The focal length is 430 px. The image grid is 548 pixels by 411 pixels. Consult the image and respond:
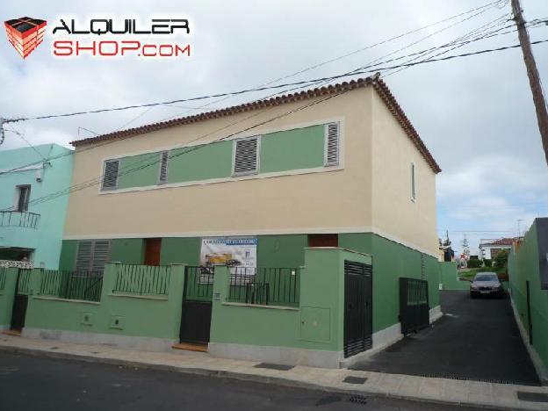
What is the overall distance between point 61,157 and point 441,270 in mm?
30551

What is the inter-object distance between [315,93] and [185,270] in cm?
628

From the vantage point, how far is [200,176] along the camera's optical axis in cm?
1443

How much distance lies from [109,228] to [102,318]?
15.2 feet

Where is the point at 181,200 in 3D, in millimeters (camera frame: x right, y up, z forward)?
(-3194, 169, 14669)

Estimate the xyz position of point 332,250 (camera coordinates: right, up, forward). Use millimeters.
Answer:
(1311, -1013, 9548)

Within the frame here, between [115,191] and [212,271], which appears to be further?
[115,191]

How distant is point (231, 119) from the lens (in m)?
14.1

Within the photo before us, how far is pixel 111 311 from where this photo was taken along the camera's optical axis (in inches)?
479

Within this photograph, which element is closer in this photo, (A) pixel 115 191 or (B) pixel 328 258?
(B) pixel 328 258

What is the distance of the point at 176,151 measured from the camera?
1525cm

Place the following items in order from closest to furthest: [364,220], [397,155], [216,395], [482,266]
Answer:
1. [216,395]
2. [364,220]
3. [397,155]
4. [482,266]

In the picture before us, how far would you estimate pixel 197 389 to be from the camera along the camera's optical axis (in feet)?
25.0

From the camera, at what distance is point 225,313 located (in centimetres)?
1053

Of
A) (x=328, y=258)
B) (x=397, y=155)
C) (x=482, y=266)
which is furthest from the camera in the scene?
(x=482, y=266)

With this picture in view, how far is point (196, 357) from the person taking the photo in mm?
10249

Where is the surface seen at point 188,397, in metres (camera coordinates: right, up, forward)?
(-1.41, -3.16, 7.02)

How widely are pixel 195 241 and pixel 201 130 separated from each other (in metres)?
3.86

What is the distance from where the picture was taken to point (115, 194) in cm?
1634

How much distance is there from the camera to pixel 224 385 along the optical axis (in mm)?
7976

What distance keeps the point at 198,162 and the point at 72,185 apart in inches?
258

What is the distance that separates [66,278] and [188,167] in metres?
5.46

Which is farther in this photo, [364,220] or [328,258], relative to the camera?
[364,220]
